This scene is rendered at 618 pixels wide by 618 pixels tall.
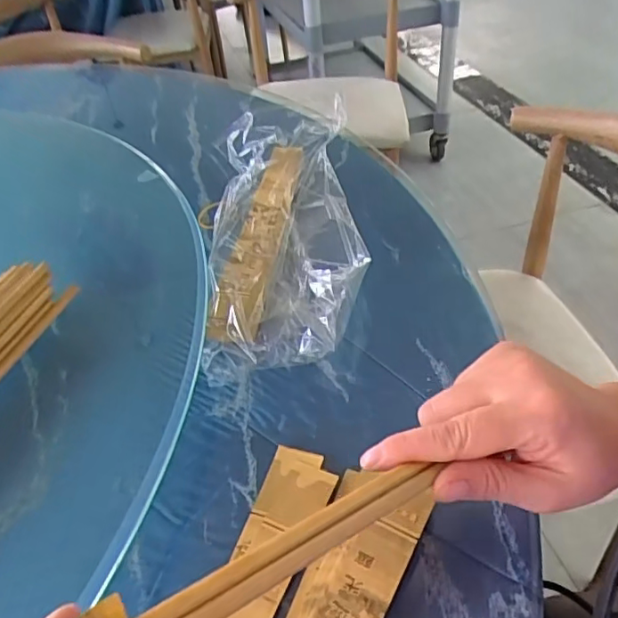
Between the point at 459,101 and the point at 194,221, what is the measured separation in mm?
2357

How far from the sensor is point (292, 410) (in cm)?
39.9

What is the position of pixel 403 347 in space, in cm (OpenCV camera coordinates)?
(7.3, 3.0, 44.0)

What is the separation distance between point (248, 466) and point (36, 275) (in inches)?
8.85

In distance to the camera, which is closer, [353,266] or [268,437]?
[268,437]

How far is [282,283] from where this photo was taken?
48.8 cm

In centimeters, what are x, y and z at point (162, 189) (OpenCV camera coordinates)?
(-14.7, -12.0, 57.5)

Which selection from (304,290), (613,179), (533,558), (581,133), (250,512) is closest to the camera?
(533,558)

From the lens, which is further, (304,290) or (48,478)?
(304,290)

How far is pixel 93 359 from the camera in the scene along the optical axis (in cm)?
45.3

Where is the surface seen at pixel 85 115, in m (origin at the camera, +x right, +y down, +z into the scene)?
(-0.317, -0.274, 0.812)

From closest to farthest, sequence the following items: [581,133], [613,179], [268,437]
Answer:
1. [268,437]
2. [581,133]
3. [613,179]

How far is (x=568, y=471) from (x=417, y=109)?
1977 millimetres

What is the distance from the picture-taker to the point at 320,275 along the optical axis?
0.465 meters

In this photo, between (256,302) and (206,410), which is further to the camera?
(256,302)

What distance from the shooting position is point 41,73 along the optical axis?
2.807 feet

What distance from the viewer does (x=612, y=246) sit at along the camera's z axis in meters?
1.692

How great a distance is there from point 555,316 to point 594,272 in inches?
35.50

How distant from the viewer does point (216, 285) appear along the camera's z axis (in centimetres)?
45.1

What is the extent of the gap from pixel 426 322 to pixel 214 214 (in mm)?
264

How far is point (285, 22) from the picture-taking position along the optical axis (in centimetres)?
200.5

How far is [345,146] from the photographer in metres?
0.655

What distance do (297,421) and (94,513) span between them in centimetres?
13.9
